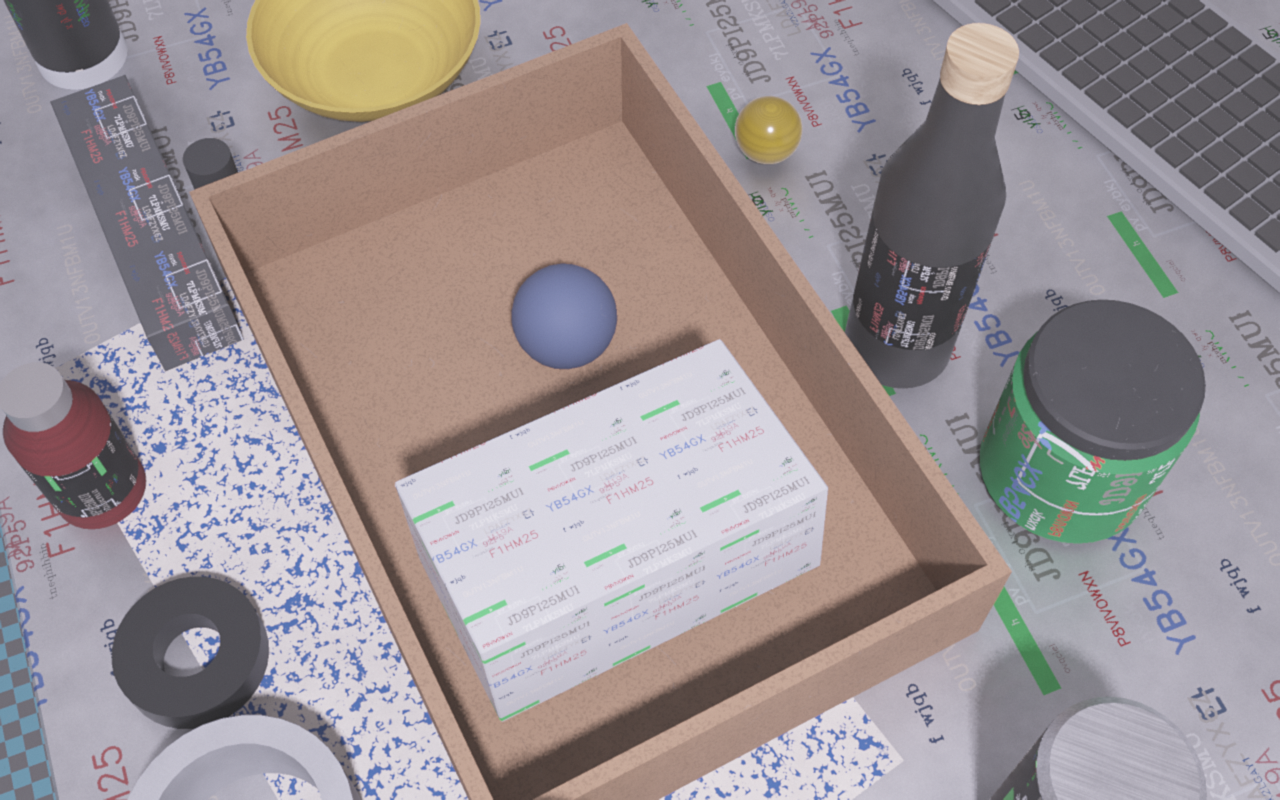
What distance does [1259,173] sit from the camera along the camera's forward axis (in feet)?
2.79

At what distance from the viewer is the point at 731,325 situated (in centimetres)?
81.5

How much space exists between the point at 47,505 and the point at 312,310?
6.83 inches

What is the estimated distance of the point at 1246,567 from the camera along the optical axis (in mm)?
747

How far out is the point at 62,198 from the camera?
0.86 metres

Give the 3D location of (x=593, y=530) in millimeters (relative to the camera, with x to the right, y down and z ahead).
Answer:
(-20, 56, 622)

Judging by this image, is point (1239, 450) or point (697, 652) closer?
point (697, 652)

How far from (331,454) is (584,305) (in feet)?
0.51

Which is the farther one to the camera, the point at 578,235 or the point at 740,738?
the point at 578,235

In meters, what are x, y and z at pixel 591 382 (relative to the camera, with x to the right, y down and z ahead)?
(-0.026, -0.010, 0.797)

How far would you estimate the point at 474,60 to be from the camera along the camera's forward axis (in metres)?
0.92

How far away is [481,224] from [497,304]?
5.7 centimetres

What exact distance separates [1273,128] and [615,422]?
474mm

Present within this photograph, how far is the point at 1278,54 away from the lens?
90.2 cm

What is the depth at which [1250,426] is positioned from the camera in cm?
78.8

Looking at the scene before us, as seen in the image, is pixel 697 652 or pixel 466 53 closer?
pixel 697 652

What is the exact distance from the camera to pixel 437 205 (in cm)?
85.6
